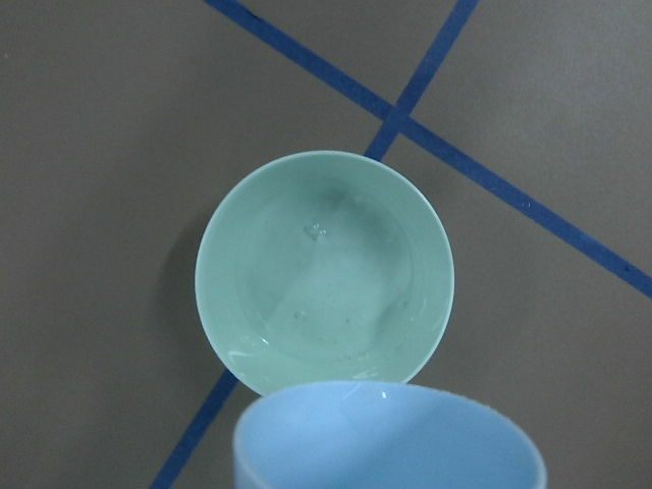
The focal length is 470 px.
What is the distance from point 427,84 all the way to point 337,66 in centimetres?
5.1

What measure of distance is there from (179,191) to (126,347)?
92mm

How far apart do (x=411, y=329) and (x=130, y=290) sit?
6.08 inches

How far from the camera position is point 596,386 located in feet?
0.880

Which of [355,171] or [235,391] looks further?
[235,391]

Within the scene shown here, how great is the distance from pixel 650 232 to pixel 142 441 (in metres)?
0.311

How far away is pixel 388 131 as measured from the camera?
26.1 cm

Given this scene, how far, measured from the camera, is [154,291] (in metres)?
0.261

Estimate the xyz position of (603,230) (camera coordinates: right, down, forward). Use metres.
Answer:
(0.157, -0.007, 0.265)

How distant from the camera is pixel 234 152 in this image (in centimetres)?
26.0

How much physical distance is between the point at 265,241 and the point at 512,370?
0.516 ft

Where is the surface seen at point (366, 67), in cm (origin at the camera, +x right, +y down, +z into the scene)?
(2.2, -9.6, 25.9)

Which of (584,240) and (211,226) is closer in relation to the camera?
(211,226)

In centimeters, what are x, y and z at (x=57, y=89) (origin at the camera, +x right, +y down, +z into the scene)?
(-14.7, -8.4, 25.6)

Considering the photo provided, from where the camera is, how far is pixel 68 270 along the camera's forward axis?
0.853ft

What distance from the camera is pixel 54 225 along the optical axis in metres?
0.259

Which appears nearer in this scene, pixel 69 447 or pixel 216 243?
pixel 216 243

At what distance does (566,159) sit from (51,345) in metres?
0.306

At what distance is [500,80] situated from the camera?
0.261 metres

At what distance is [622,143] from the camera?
0.263 m

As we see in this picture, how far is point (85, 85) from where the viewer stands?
0.840 feet
